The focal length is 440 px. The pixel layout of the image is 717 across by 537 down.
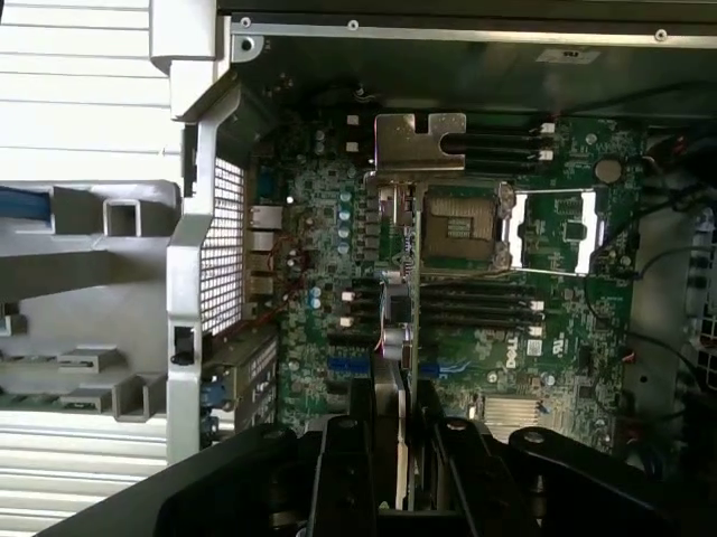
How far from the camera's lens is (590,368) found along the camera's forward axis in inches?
13.96

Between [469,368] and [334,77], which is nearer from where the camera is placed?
[334,77]

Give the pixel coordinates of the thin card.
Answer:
[394,324]

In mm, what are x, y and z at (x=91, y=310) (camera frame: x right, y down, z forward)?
(-236, 33, 387)

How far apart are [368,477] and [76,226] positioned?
37.7cm

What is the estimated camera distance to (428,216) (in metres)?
0.35

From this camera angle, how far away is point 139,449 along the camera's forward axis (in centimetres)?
40.2

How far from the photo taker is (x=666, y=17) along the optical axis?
193 mm

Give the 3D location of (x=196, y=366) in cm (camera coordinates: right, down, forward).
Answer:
(-7.9, 4.6, 21.6)

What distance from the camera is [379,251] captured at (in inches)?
13.96

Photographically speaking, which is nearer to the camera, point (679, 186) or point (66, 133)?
point (679, 186)

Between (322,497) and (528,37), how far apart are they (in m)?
0.21

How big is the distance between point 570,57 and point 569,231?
0.482 feet

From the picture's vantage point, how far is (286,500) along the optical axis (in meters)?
0.10

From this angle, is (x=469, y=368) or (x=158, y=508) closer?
(x=158, y=508)

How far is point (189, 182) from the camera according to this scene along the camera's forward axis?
225 millimetres

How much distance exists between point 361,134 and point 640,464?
1.157ft

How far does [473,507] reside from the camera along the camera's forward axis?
0.241 ft

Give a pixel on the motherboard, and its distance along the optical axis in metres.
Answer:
(482,336), 0.358 metres
